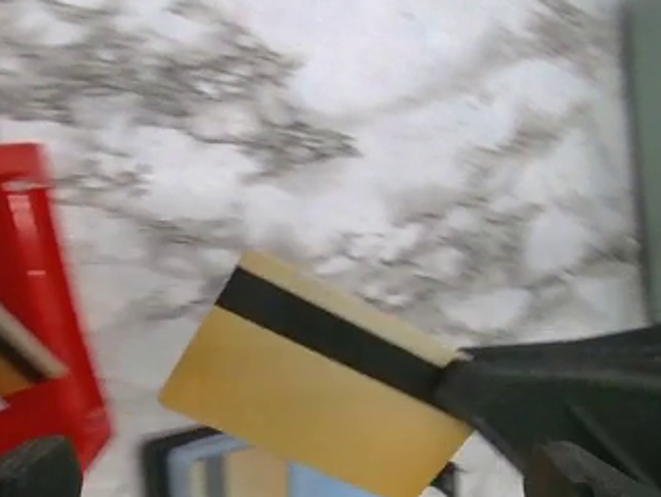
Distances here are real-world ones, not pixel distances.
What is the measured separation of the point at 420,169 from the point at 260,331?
0.896ft

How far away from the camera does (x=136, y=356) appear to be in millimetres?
369

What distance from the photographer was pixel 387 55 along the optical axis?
0.454 metres

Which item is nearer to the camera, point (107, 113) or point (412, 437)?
point (412, 437)

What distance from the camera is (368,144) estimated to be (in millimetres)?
447

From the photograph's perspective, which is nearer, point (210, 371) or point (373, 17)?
point (210, 371)

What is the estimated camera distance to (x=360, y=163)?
44.4cm

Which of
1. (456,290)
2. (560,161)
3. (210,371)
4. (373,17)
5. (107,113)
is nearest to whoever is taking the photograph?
(210,371)

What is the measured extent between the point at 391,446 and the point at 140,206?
188 millimetres

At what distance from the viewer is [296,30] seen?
1.372 ft

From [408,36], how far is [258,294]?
28.9 cm

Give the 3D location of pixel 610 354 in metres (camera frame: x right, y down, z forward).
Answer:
(0.079, 0.030, 0.228)

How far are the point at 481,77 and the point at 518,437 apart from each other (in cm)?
31.3

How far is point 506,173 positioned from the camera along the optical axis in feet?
1.679

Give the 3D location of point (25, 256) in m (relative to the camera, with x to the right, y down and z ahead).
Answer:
(-0.111, 0.003, 0.298)

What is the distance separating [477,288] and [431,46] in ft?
0.468

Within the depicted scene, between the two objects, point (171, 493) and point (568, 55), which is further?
point (568, 55)

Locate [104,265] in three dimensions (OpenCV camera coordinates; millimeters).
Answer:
(-99, 8, 361)

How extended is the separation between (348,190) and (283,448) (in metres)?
0.229

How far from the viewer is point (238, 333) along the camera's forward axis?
0.214 meters

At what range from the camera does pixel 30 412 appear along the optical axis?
0.307m

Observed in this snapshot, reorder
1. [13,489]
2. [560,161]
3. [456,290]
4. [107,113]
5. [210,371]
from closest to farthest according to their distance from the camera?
[13,489] → [210,371] → [107,113] → [456,290] → [560,161]

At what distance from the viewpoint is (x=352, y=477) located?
0.235m
